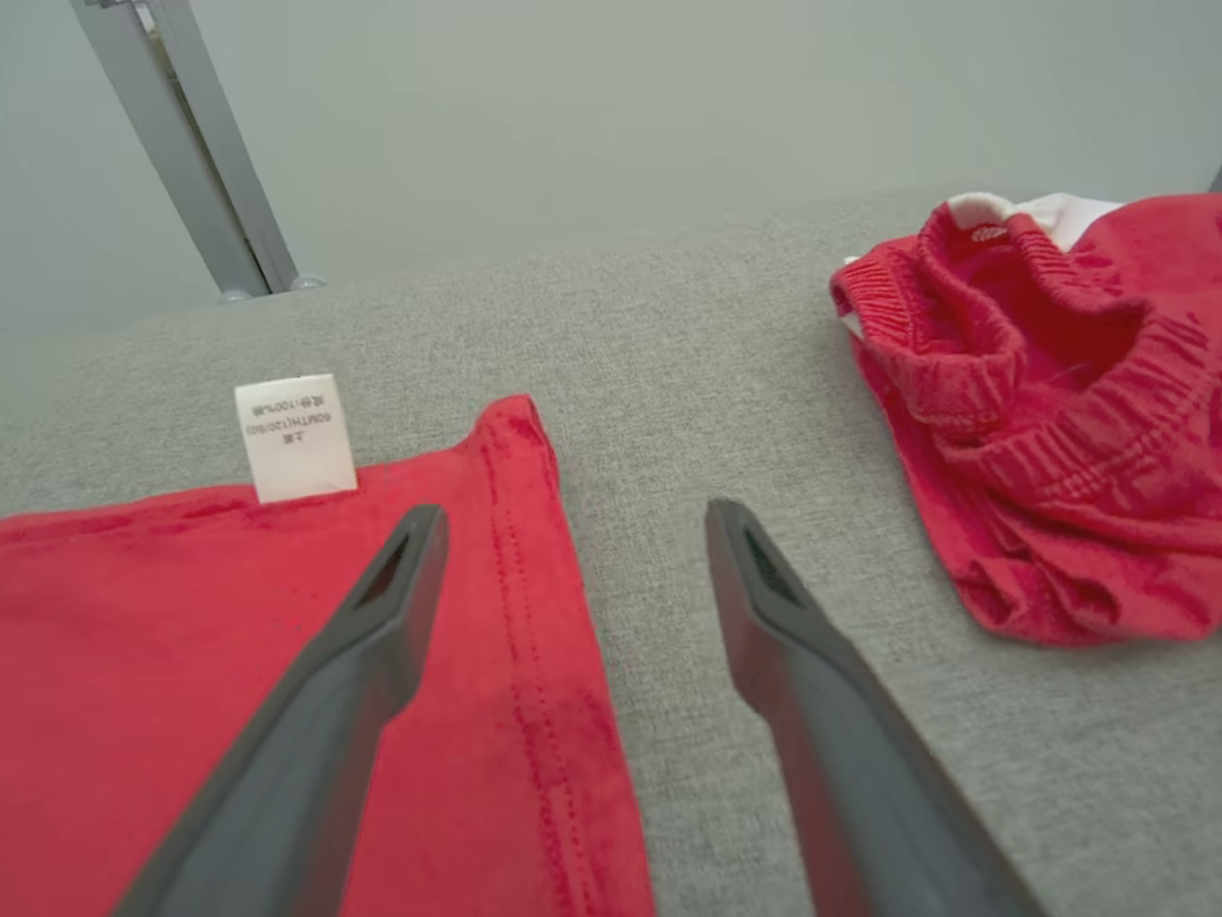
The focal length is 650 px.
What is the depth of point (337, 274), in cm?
59.9
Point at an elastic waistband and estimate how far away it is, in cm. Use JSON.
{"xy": [1091, 392], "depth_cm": 13.3}
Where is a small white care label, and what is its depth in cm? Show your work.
Pixel: (295, 438)
Edges: (284, 379), (307, 497)
Apparent size = √((307 - 284)² + (497 - 379)²) = 120 px
Actual size ≈ 3.3 cm
Depth = focal length · actual size / apparent size = 650 · 3.3 / 120 = 17.9 cm
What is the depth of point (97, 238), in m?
0.550
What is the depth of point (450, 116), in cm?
52.1
